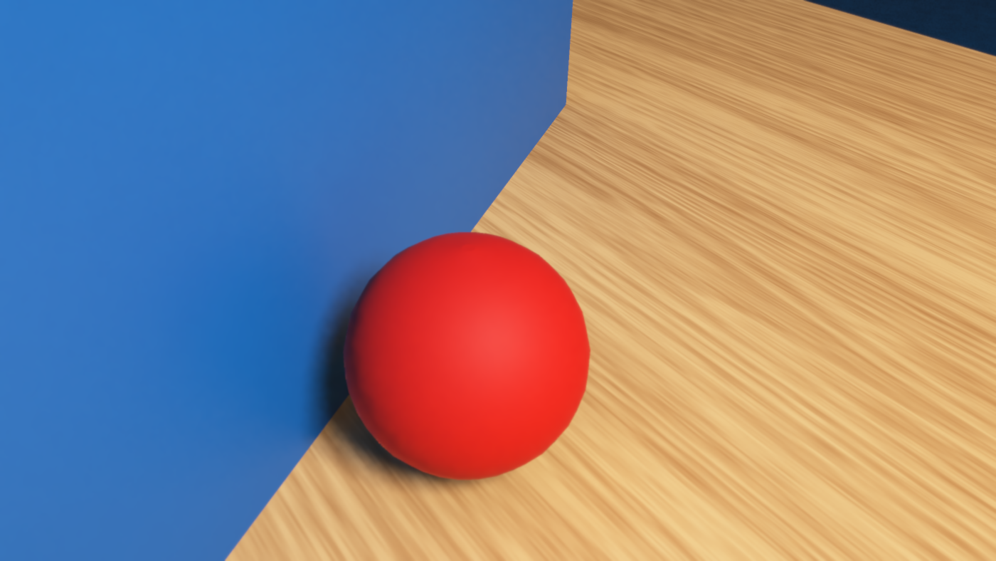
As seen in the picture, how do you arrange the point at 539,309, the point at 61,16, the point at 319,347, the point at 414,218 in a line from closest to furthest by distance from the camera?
1. the point at 61,16
2. the point at 539,309
3. the point at 319,347
4. the point at 414,218

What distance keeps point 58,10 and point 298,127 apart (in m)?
0.061

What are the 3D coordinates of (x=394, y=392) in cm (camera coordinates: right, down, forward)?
(-1.9, 2.0, 16.4)

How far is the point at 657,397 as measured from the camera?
0.701ft

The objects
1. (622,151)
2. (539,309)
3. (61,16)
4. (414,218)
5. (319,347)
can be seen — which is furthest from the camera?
(622,151)

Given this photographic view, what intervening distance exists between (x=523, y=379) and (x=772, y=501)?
0.062 metres

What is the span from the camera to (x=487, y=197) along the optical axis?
0.291 m

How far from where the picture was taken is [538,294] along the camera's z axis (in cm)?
16.8

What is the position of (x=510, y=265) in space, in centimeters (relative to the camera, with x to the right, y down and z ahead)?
(0.2, -0.3, 17.0)

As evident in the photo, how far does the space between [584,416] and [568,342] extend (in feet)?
0.140

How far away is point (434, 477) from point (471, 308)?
0.046 meters

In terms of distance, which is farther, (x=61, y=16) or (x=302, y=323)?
(x=302, y=323)

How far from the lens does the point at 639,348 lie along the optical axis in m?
0.230

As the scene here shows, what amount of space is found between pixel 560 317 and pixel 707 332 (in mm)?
80

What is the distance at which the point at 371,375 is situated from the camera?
16.7cm

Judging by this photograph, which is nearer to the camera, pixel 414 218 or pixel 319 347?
pixel 319 347

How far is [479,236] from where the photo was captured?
17.7cm

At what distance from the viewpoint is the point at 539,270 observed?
0.568 feet

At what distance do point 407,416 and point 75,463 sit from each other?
0.057 m

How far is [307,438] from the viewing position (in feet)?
0.637

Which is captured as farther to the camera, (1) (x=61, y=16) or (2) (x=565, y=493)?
(2) (x=565, y=493)

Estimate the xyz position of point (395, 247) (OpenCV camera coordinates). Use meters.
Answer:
(-0.025, -0.008, 0.223)

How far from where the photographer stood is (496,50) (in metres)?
0.272
